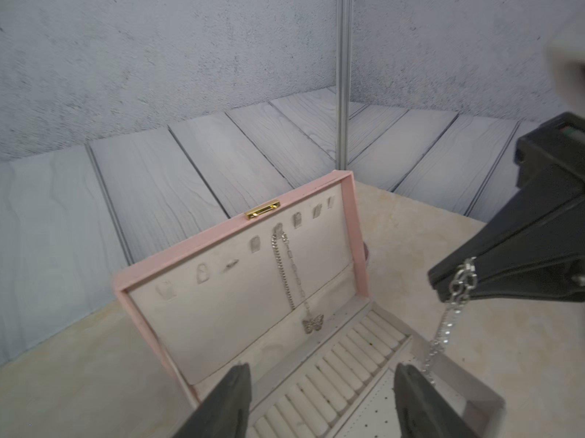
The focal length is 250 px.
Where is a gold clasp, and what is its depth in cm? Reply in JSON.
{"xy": [263, 210], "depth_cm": 21.8}
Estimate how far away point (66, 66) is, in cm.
34.5
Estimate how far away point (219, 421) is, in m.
0.066
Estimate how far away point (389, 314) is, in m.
0.315
